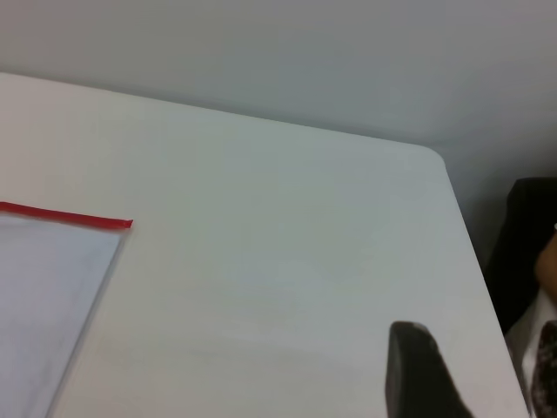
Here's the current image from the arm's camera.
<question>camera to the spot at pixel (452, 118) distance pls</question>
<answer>28.7 in</answer>
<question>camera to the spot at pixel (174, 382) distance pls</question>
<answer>16.1 in</answer>
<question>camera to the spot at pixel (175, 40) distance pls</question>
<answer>26.1 in</answer>
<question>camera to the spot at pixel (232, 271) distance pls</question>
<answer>19.7 in</answer>
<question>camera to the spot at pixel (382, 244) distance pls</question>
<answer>22.3 in</answer>
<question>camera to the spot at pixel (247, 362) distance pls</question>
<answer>17.0 in</answer>
